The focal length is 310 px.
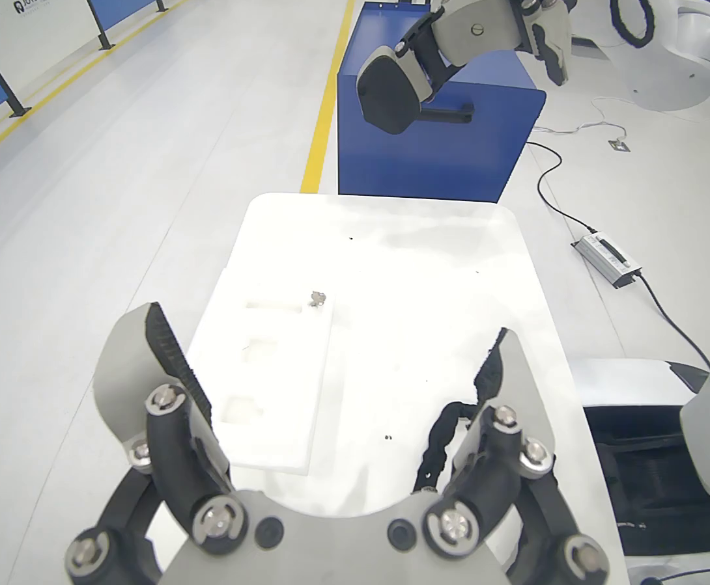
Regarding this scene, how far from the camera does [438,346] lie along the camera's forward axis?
20.12 inches

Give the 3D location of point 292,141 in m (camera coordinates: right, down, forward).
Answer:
(-0.398, -0.964, 2.021)

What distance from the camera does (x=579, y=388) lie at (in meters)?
0.761

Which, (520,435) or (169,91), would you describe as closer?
(520,435)

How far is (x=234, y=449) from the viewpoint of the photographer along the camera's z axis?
0.366 m

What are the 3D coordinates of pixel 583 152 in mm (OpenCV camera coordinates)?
(1500, -918, 2094)

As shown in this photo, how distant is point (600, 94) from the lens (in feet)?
8.817

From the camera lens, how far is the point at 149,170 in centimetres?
180.9

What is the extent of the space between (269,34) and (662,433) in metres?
4.316

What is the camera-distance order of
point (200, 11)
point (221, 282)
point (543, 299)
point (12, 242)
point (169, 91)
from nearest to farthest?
point (221, 282)
point (543, 299)
point (12, 242)
point (169, 91)
point (200, 11)

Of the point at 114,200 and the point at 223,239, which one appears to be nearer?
the point at 223,239

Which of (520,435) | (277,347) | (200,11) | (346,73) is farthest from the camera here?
(200,11)

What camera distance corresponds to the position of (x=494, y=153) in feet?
2.332

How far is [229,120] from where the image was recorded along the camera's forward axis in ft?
7.159

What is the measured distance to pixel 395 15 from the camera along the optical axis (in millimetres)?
945

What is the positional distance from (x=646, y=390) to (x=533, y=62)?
3.513 metres

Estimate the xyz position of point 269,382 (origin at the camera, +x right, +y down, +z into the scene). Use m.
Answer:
(-0.121, 0.126, 0.427)

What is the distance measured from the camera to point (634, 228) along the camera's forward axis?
5.428 feet

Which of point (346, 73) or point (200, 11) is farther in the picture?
point (200, 11)

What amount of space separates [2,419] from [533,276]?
1681 millimetres

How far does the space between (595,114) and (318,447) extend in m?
3.203

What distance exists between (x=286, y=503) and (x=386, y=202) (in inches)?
24.40

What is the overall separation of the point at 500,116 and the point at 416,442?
0.642 meters
